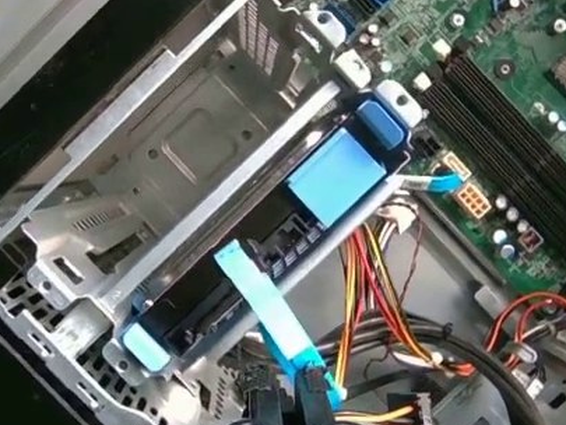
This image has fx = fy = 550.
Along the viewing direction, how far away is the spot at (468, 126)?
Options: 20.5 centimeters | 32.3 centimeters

32.3 centimeters

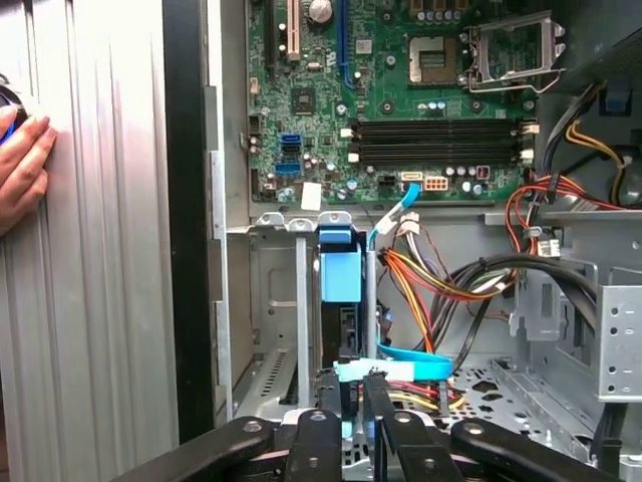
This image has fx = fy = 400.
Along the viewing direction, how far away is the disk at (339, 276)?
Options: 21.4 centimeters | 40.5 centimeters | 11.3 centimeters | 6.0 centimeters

21.4 centimeters

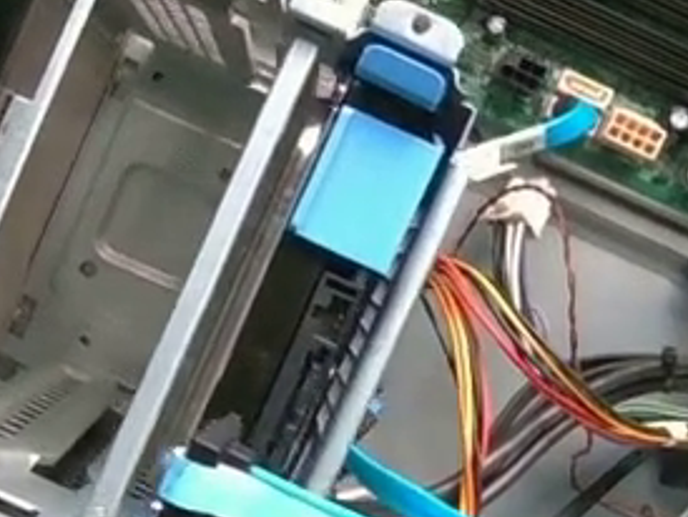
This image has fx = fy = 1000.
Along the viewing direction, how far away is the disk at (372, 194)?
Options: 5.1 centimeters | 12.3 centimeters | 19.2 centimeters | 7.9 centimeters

19.2 centimeters

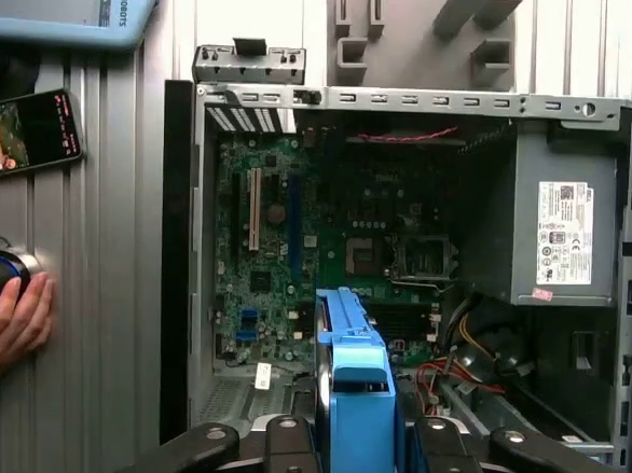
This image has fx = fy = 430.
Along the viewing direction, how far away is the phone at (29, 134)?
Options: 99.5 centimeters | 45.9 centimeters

45.9 centimeters

